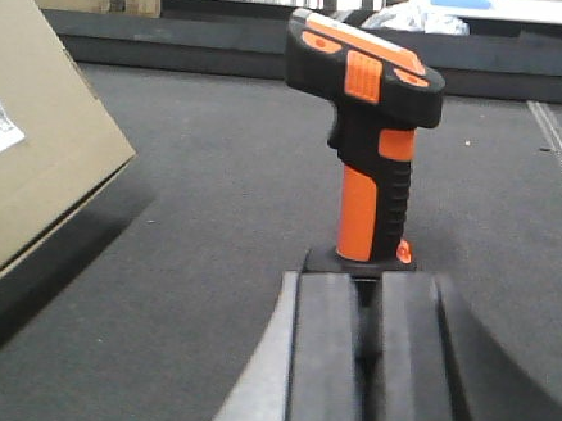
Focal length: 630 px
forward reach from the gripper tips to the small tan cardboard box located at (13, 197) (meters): 0.268
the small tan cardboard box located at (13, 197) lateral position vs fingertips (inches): left: 8.7
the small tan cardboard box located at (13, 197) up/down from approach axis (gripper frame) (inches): down: 4.0
